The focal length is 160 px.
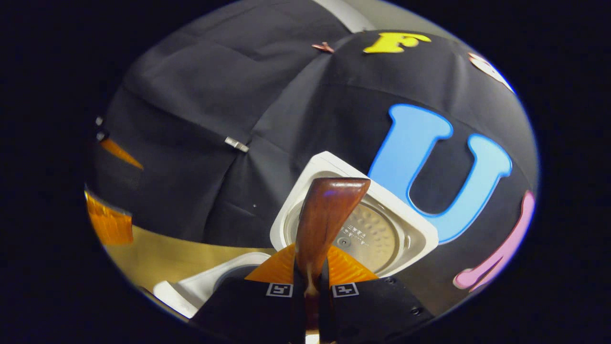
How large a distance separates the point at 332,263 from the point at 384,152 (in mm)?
327

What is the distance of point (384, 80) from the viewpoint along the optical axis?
1.059 feet

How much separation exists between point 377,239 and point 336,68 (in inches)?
25.52

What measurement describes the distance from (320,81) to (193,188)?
0.741m

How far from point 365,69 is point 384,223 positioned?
51.9 cm

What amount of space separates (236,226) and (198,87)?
26.02 inches

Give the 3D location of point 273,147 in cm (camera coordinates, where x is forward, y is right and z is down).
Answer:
(58.5, -13.1, -12.7)

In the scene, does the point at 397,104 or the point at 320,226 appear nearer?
the point at 320,226

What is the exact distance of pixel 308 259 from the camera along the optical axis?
0.085m

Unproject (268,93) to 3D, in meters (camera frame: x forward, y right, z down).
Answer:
(0.543, -0.159, -0.395)

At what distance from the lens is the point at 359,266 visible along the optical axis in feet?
0.286

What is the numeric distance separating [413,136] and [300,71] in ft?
1.927

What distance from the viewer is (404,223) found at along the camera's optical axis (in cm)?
15.0

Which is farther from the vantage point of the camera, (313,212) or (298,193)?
(298,193)

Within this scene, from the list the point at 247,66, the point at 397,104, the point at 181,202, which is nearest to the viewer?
the point at 397,104

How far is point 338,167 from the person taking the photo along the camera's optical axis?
177mm

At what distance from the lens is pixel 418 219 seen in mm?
141

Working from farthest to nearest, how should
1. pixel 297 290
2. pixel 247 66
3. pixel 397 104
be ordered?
pixel 247 66 > pixel 397 104 > pixel 297 290

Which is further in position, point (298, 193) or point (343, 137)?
point (343, 137)

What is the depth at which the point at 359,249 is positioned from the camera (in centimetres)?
18.2

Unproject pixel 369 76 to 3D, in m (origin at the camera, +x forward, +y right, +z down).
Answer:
(0.358, 0.199, -0.361)

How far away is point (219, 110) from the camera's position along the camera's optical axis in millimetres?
434

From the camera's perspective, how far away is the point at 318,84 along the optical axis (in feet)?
1.704
